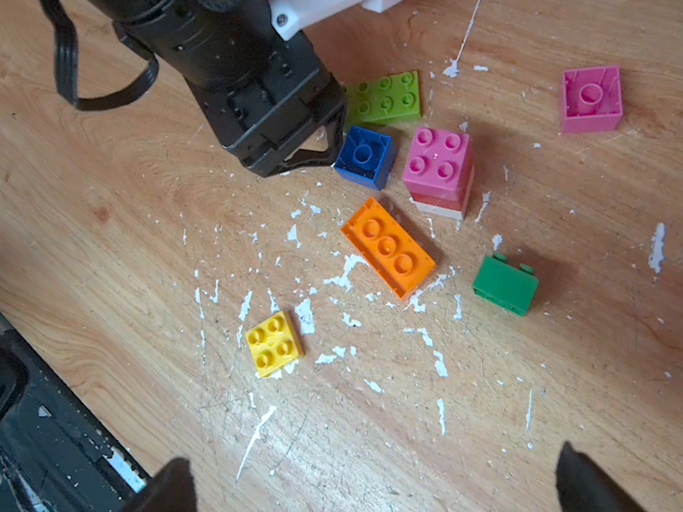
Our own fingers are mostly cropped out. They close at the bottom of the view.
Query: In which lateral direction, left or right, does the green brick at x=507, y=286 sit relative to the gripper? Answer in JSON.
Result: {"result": "right"}
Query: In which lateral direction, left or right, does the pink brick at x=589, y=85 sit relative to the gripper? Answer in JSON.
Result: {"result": "right"}
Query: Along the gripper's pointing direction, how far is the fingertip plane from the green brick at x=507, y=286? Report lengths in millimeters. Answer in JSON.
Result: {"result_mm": 141}
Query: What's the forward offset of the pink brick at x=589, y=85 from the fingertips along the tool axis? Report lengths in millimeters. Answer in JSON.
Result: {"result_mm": 212}
